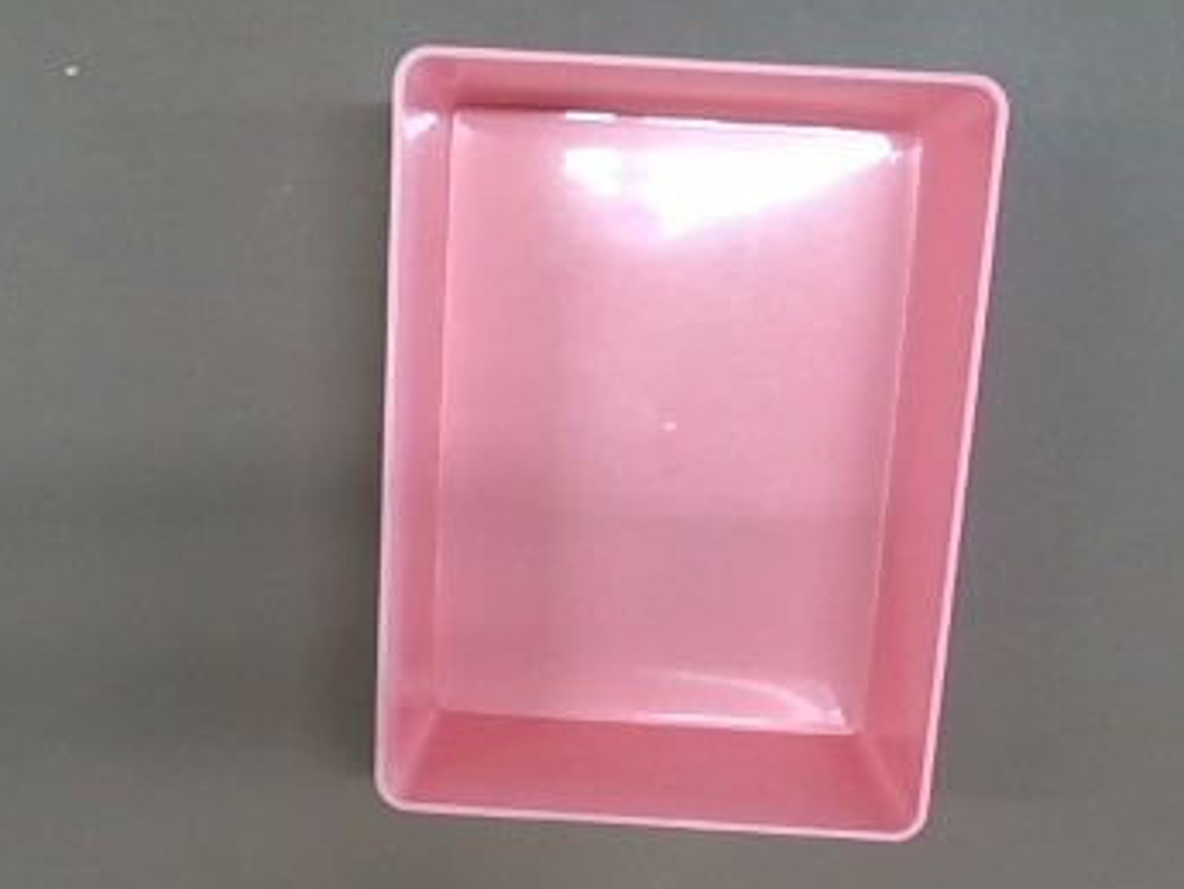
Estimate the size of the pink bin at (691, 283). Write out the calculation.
Physical size ≈ 32.3 cm
Opposite edges: (662, 822), (702, 61)
Size in the image = sqrt((702 - 662)^2 + (822 - 61)^2) = 762 px
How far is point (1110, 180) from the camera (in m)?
0.612
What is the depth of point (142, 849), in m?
0.698
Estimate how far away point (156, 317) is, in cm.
64.1
